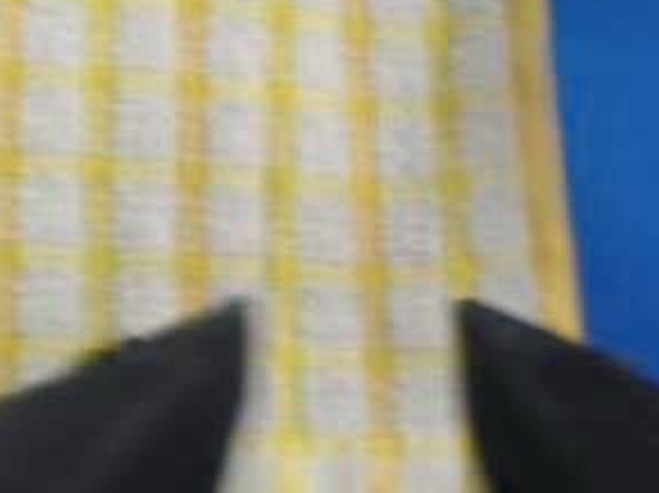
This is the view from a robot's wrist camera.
Of the spot at (307, 369) and the spot at (182, 398), which lies nearer to the camera? -> the spot at (182, 398)
Please report the distance between the lens and the spot at (501, 246). -> approx. 220 mm
How far away does the spot at (619, 323) sit from the point where this was shot? -> approx. 224 mm
What distance separates the spot at (289, 344) from the camera? -> approx. 211 mm
What's the distance to the spot at (521, 201) from the camera position? -> approx. 223 mm
What's the depth of the spot at (460, 119) in this frame? -> approx. 225 mm
